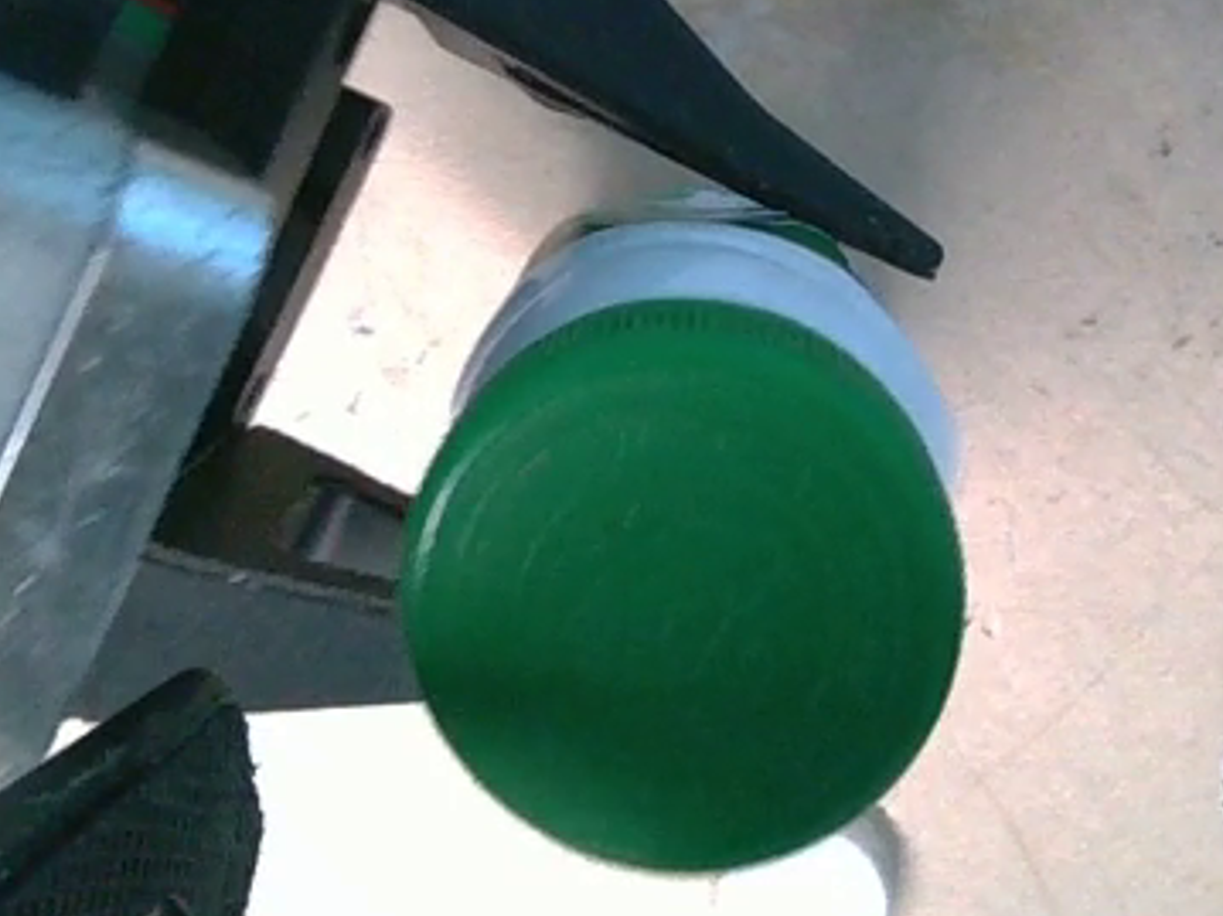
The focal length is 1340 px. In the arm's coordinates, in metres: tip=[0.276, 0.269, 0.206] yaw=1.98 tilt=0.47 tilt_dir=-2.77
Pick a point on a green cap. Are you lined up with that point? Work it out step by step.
Green cap: at (689, 560)
Where the gripper would land: (743, 733)
Gap right in the picture: about -0.003 m
Gap up in the picture: about 0.013 m
Picture right, in the arm's axes = (cos(yaw), sin(yaw)) = (cos(1.98), sin(1.98)) = (-0.398, 0.917)
Picture up, in the arm's axes = (-sin(yaw), cos(yaw)) = (-0.917, -0.398)
Move = gap right * picture right + gap up * picture up = -0.003 * (-0.398, 0.917) + 0.013 * (-0.917, -0.398) = (-0.011, -0.008) m
Target = tip + move = (0.276, 0.269) + (-0.011, -0.008) = (0.265, 0.261) m
Length of the move = sqrt((-0.011)^2 + (-0.008)^2) = 0.014 m
Lined up (within 0.02 m)? 0.014 < 0.02, so yes
